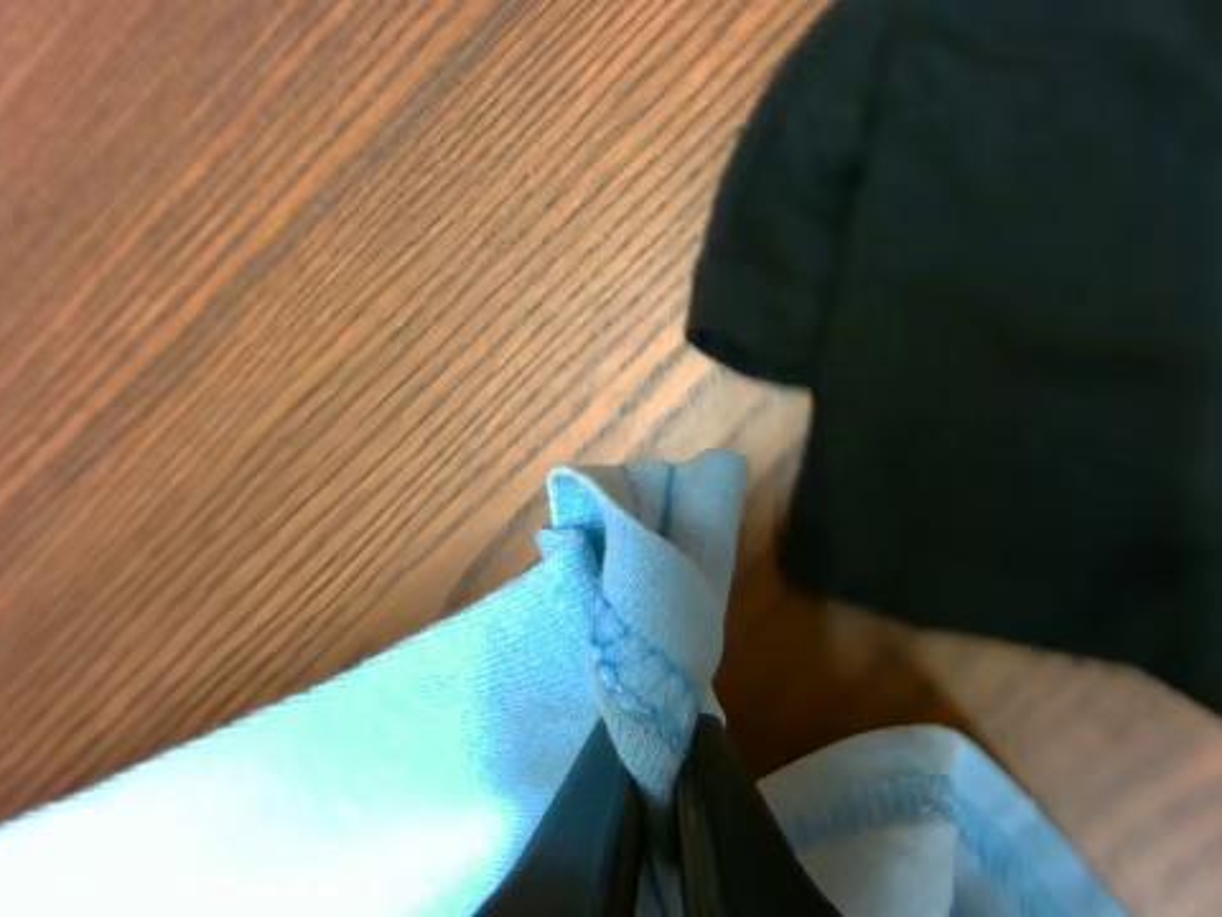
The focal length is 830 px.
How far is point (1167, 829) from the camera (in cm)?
15.3
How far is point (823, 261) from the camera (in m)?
0.15
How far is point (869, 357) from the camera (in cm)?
15.5
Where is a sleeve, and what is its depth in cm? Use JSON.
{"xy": [775, 240], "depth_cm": 15.3}
